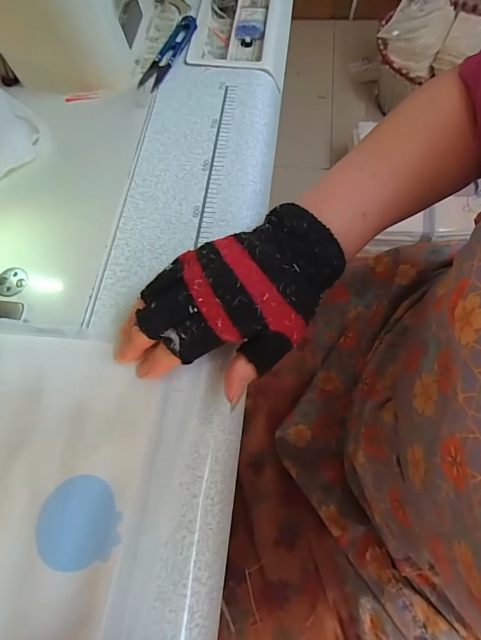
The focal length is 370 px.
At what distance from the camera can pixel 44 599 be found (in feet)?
0.76

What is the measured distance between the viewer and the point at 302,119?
1321mm

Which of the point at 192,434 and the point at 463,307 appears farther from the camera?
the point at 192,434

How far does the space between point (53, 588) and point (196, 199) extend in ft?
0.93

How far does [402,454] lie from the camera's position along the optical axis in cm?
29.7

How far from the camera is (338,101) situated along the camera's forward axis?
1375 millimetres

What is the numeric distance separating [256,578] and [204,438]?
7.77 inches

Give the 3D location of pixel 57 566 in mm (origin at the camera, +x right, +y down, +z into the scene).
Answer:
(-106, 143, 235)

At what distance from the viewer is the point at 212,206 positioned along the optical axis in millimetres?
319

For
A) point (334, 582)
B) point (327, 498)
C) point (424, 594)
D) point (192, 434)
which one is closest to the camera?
point (192, 434)

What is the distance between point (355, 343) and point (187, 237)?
212mm

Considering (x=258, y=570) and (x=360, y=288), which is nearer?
(x=258, y=570)

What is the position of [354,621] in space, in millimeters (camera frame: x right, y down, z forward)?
(99, 255, 329)

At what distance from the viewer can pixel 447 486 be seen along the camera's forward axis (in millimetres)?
230

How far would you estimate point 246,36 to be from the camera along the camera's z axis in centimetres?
39.2

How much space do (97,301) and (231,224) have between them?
0.407ft

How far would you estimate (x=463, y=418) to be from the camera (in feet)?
0.68

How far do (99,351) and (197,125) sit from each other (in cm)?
22.9

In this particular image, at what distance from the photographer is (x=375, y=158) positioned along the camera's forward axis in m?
0.28

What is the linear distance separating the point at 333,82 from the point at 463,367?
154.1 cm

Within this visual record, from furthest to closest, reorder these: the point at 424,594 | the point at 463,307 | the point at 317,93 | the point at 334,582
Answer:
the point at 317,93 → the point at 334,582 → the point at 424,594 → the point at 463,307

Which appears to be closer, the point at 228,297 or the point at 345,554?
the point at 228,297

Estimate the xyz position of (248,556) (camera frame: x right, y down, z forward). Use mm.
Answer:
(10, 238, 396)
